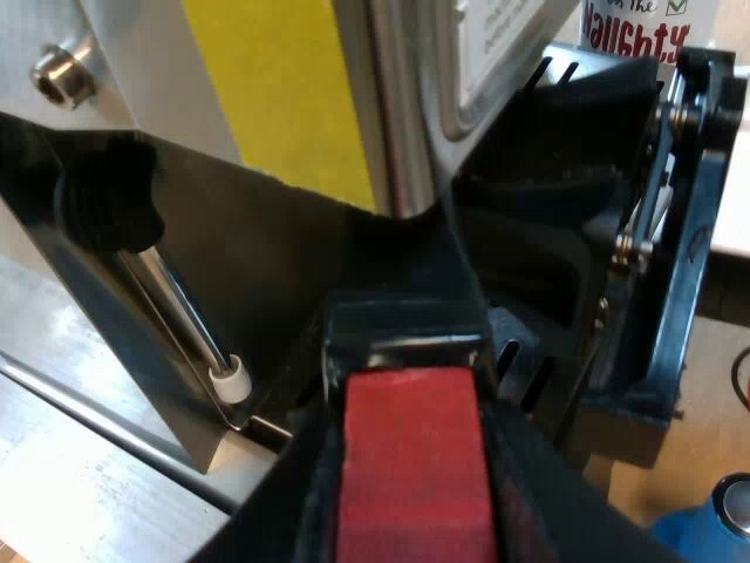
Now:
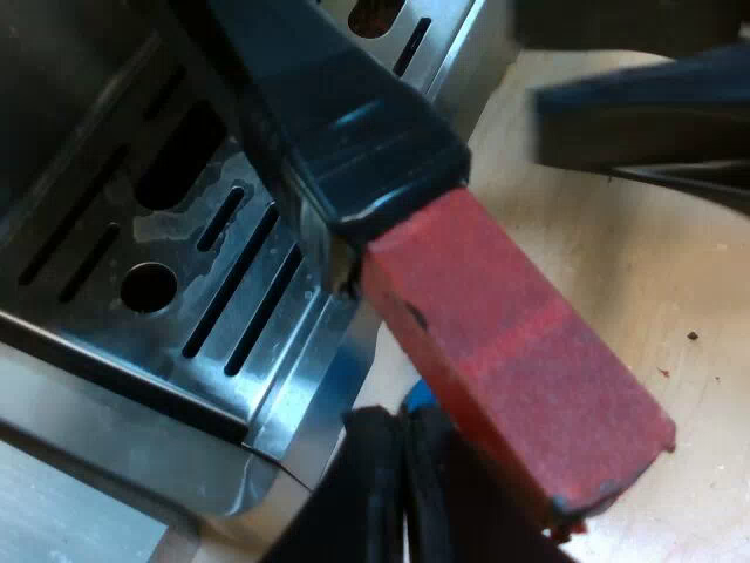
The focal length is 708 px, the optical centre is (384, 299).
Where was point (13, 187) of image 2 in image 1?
[296, 325]
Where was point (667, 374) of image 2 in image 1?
out of view
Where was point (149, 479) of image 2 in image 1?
out of view
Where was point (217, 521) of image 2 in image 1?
out of view
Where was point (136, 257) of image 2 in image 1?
hidden
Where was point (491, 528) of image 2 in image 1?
on the gripper
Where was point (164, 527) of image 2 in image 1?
out of view
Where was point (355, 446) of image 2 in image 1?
on the gripper
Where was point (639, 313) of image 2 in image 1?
out of view
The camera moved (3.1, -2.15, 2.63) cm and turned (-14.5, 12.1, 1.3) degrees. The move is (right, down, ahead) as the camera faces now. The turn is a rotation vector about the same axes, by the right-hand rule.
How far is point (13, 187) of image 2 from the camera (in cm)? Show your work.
Same point in image 1: (296, 325)
Lens distortion: small
With the camera's turn undone = (296, 325) rotated by (14.5, -12.1, -1.3) degrees = (131, 143)
Shift in x = 131 − 13 = 118 px
Pixels from centre = 131 − 384 = -253 px
Depth = (focal length × move right − pixels from centre × move ahead) / shift = (708 × 3.1 − (-253) × 2.63) / 118 = (2194.8 − (-665.39)) / 118 = 2860.19 / 118 = 24.2 cm
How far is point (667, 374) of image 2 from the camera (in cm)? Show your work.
Same point in image 1: out of view, so can't triangulate
Depth ≈ 30.4 cm
